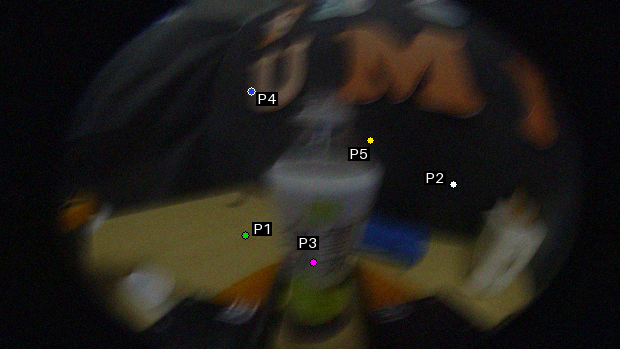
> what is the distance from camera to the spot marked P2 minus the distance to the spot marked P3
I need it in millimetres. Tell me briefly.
197 millimeters more distance.
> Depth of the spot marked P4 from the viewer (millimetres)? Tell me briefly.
Close to 586 millimeters.
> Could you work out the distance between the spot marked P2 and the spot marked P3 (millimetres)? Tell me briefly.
Straight line: 362 millimeters.
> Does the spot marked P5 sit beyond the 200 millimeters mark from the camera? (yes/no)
yes
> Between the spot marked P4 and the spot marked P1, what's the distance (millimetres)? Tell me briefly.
~576 millimeters
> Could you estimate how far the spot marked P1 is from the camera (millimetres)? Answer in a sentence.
It's 361 millimeters away.
